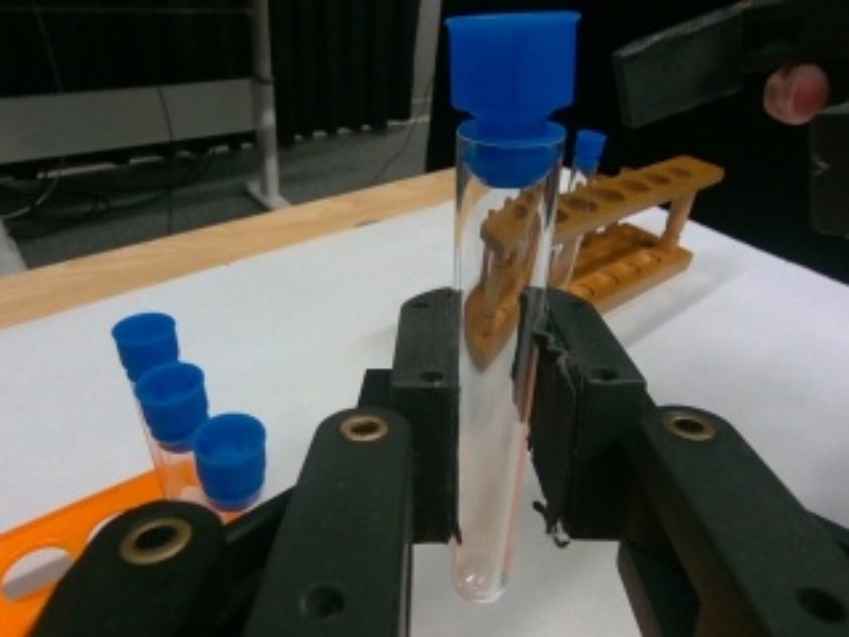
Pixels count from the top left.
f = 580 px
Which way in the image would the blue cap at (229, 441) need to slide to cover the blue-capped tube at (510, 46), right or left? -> right
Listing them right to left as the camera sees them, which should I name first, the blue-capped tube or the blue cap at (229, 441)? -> the blue-capped tube
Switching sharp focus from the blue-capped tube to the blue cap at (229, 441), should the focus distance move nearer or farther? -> farther
